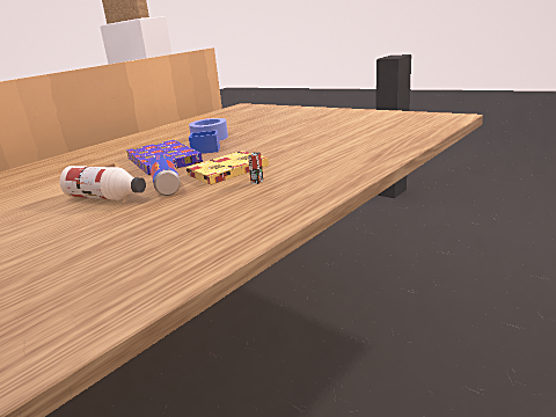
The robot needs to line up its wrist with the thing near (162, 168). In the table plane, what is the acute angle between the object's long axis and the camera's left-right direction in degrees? 71
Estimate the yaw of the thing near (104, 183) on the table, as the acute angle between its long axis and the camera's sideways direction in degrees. 21
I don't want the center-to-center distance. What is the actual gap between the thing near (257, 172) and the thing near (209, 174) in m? 0.05
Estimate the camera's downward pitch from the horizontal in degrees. 23
